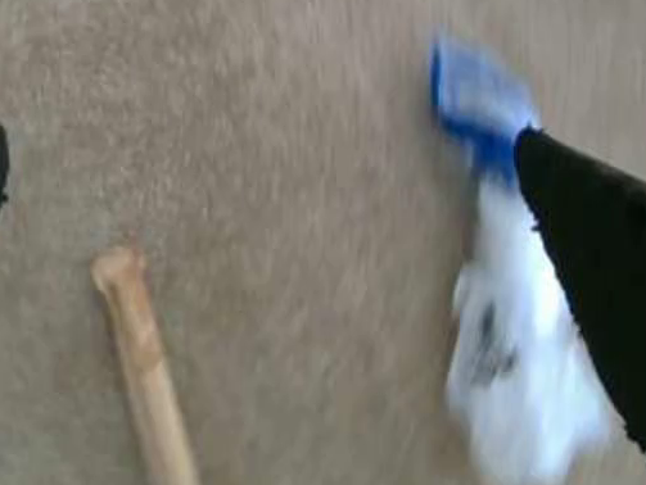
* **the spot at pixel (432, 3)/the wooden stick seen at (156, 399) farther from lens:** the spot at pixel (432, 3)
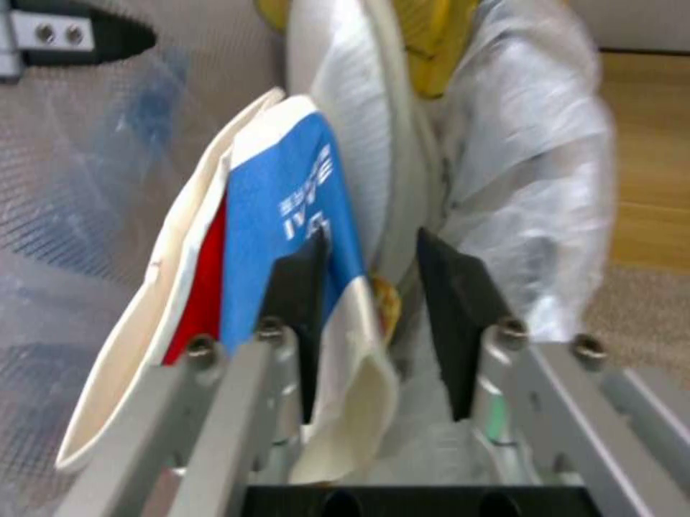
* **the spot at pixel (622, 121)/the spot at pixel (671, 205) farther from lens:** the spot at pixel (622, 121)
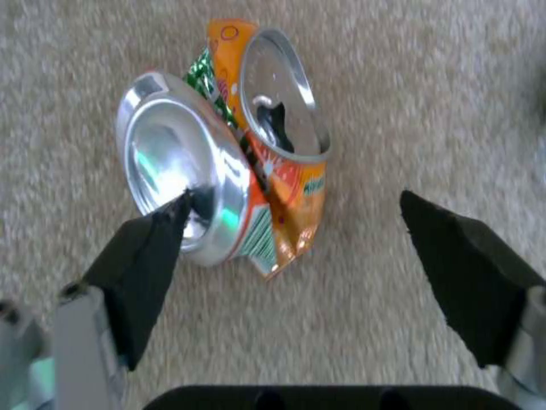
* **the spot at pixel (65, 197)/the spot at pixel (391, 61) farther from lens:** the spot at pixel (391, 61)
